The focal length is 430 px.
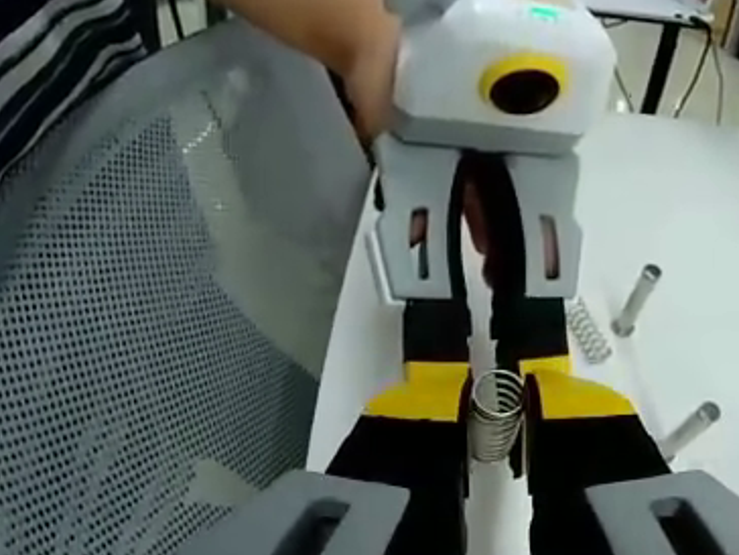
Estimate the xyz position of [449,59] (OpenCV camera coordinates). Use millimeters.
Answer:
(21, -63, 112)

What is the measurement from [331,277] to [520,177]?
0.677ft

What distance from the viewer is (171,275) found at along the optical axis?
8.78 inches

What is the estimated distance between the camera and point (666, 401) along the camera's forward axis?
21.1 cm

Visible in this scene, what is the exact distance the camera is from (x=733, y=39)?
2872 millimetres

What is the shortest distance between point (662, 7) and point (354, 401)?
58.8 cm

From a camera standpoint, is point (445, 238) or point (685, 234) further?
point (685, 234)

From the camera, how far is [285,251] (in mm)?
304

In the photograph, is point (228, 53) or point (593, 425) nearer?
point (593, 425)

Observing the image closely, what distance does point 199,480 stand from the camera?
204 mm

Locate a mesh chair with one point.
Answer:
[104,320]

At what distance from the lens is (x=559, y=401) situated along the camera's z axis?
9.1 cm

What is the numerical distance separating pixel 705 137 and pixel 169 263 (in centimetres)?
61.6

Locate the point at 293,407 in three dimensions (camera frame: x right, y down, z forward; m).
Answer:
(-0.053, 0.086, 0.273)

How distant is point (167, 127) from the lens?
225mm

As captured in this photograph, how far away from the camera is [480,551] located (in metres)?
0.176

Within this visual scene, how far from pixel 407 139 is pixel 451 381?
8.9cm

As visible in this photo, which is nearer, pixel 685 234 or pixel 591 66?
pixel 591 66
